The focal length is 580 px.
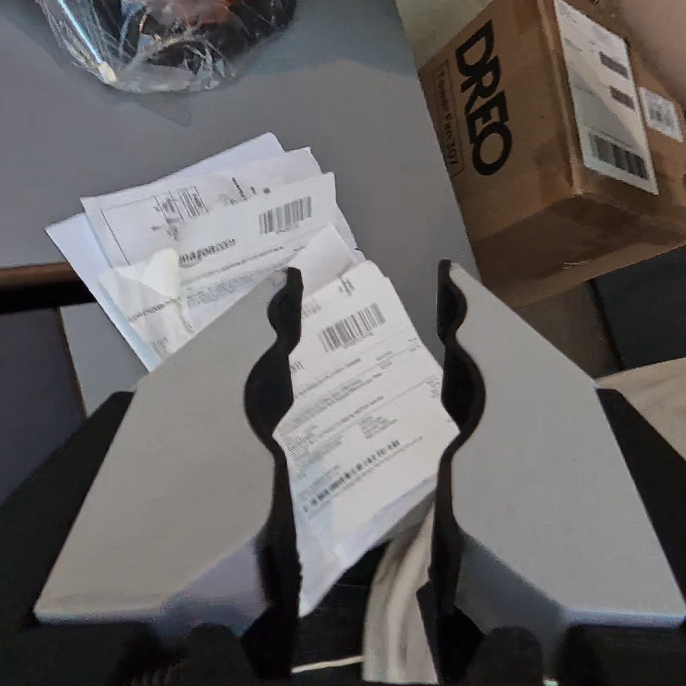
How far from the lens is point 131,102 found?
302 millimetres

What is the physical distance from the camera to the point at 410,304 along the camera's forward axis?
0.373 meters

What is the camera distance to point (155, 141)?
30.5 centimetres

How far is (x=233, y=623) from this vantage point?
2.91 inches

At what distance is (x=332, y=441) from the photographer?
0.289 metres

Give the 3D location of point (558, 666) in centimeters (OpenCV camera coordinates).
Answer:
(2.4, 3.6, 6.5)

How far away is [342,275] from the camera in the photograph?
1.000ft

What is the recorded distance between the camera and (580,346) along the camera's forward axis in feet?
6.360

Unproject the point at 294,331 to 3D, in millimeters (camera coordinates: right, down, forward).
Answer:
(-10, -3, 129)

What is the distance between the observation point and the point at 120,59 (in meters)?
0.288

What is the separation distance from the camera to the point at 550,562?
68 mm

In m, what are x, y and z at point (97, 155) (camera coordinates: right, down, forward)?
(-0.118, -0.092, 0.288)
